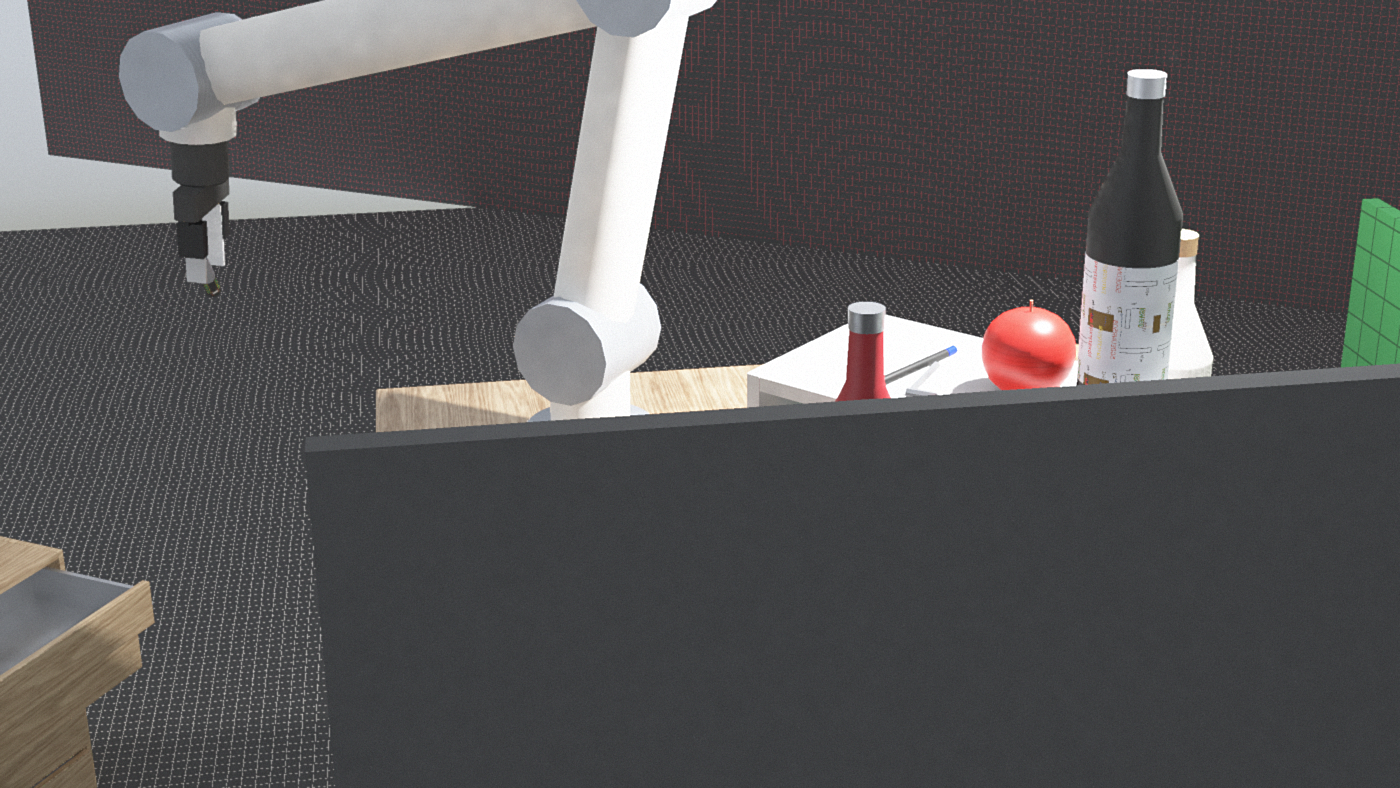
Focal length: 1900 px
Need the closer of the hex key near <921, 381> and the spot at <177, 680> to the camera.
hex key near <921, 381>

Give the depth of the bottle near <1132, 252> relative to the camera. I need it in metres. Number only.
1.54

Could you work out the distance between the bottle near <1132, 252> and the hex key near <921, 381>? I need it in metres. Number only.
0.25

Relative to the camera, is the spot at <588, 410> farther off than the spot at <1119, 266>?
yes

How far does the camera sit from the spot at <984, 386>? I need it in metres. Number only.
1.71

